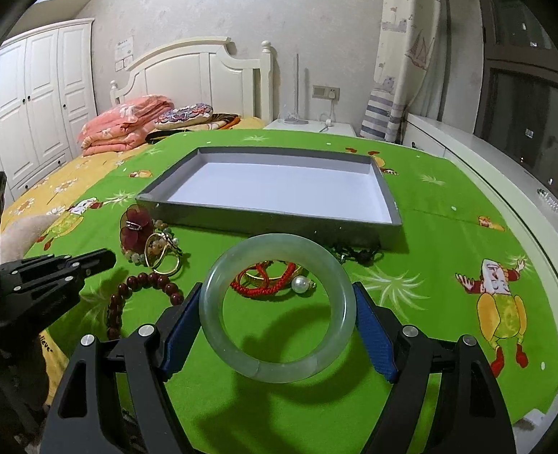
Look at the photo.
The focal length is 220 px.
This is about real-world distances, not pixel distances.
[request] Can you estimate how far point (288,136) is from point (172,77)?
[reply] Straight line: 1.479 metres.
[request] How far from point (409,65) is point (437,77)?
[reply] Somewhere around 0.172 metres.
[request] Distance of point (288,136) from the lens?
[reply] Approximately 0.498 metres.
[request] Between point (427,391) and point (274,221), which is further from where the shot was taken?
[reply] Point (274,221) sits farther back.
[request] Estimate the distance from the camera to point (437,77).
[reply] Roughly 0.619 metres from the viewpoint.
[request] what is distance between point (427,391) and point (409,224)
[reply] Just about 0.189 metres.
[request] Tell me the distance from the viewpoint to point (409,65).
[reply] Roughly 0.604 metres from the viewpoint.
